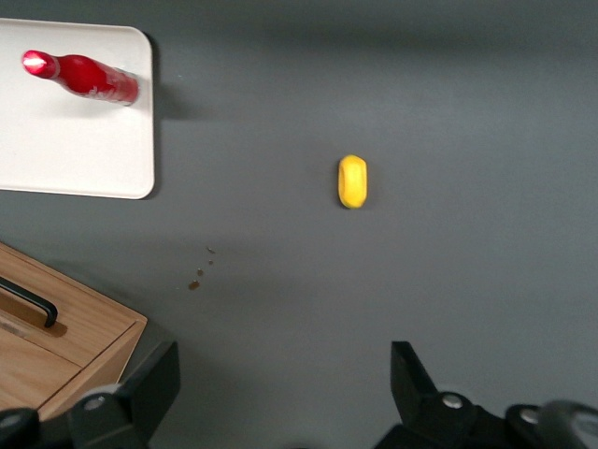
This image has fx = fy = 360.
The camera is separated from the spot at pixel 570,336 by 64.0 cm.
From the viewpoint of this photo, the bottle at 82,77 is 44.8 cm away.
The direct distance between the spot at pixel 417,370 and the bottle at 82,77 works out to 51.4 cm.
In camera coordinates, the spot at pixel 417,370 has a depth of 11.3 cm.
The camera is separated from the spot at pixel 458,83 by 55.8 cm.
